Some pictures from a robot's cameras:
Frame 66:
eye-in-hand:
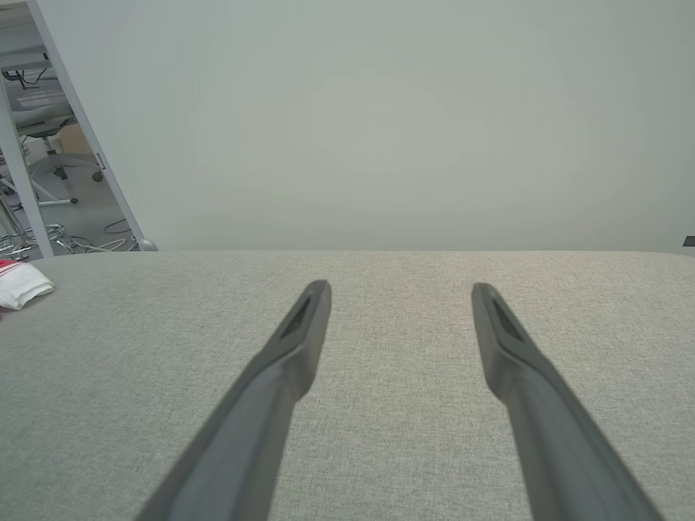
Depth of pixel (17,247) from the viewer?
146 centimeters.

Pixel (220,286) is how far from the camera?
44 centimeters.

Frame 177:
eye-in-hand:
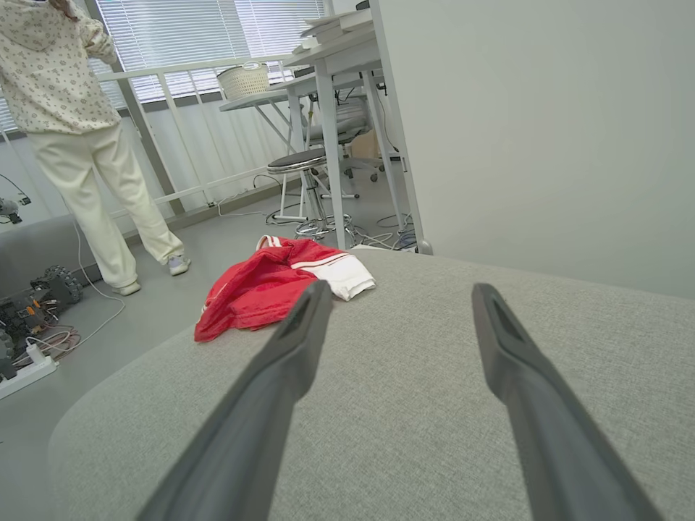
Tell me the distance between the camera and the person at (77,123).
137 centimeters.

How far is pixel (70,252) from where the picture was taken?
197 centimeters.

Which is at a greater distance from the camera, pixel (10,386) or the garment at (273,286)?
Pixel (10,386).

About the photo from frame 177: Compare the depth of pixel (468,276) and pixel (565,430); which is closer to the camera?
Pixel (565,430).

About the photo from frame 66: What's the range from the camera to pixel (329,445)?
24 centimeters.

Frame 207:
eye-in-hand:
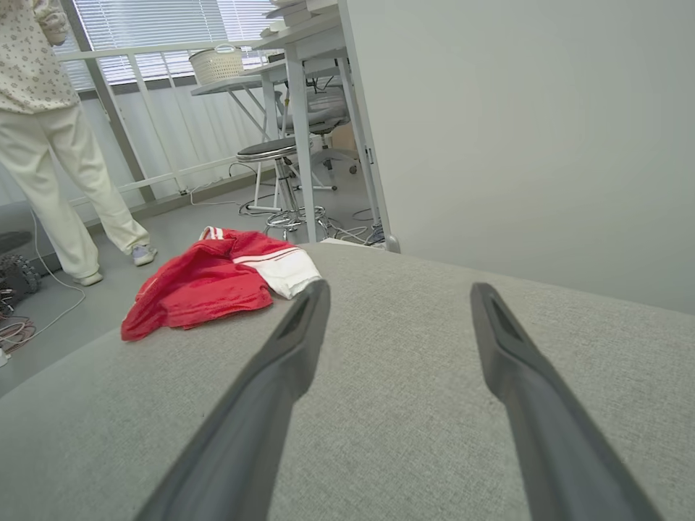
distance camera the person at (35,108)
133 centimeters.

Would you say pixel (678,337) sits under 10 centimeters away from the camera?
No.

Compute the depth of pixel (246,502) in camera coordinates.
6 centimeters.

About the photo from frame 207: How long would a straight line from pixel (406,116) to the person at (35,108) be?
140 centimeters.

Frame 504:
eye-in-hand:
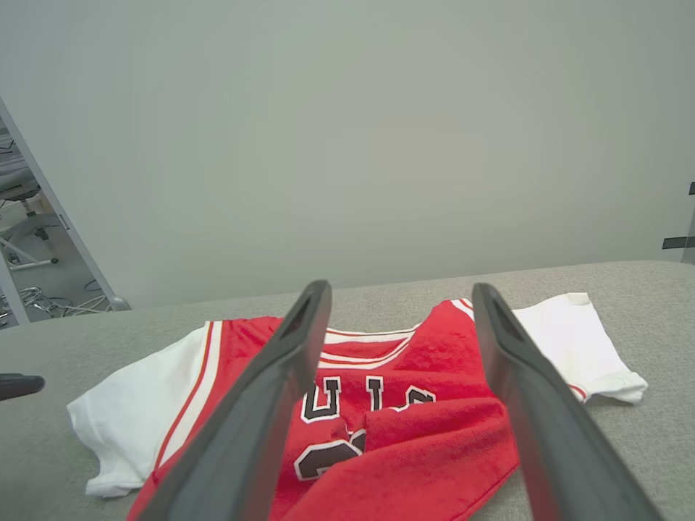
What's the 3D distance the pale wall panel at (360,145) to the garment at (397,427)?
47 centimeters.

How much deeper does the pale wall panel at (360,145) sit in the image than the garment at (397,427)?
37 centimeters.

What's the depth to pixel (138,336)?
46 centimeters.

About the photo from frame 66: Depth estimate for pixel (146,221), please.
89 centimeters.

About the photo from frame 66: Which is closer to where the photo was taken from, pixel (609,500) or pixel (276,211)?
Pixel (609,500).

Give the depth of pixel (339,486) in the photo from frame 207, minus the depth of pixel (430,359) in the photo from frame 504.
-7 centimeters.

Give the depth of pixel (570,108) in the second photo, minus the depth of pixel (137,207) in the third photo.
-240 centimeters.

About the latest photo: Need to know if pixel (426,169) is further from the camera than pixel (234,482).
Yes.

